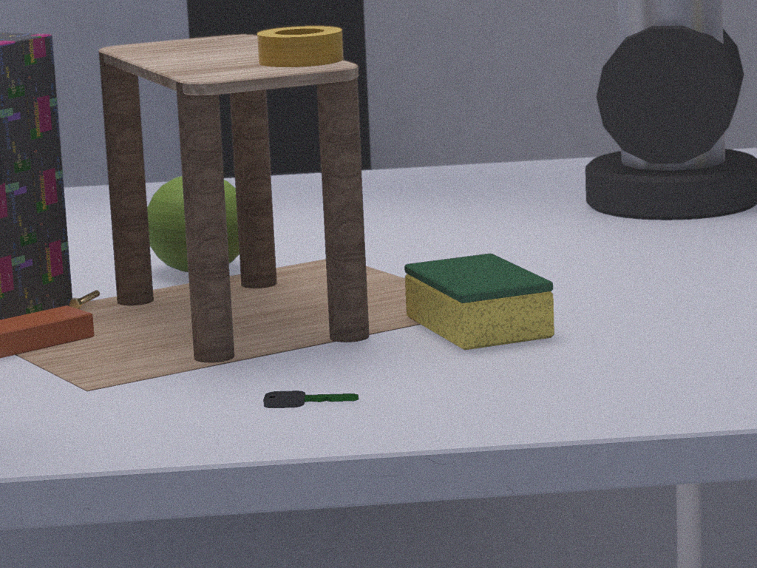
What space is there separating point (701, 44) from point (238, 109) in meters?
0.392

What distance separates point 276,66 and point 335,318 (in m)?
0.166

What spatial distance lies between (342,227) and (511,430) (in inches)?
9.25

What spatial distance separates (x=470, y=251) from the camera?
5.535 feet

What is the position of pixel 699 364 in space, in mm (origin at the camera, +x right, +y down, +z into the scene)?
(194, 49, 1353)

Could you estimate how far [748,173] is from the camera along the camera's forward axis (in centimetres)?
177.5

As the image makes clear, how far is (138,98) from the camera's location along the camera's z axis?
5.045ft

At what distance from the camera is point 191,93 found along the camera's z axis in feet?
4.466

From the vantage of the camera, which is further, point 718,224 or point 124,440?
point 718,224

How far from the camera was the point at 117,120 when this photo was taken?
153.1 centimetres

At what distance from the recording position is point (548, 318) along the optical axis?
1.421 meters

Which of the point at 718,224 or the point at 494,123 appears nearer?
the point at 718,224

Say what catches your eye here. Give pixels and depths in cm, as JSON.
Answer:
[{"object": "key", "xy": [301, 398], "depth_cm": 130.8}]

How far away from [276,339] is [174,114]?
12.136 ft

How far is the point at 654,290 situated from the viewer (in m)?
1.541

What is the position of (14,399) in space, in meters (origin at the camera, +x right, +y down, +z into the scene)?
(-0.219, 0.069, 1.347)

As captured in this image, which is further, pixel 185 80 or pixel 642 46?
pixel 642 46

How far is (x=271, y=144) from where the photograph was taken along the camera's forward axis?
4541mm
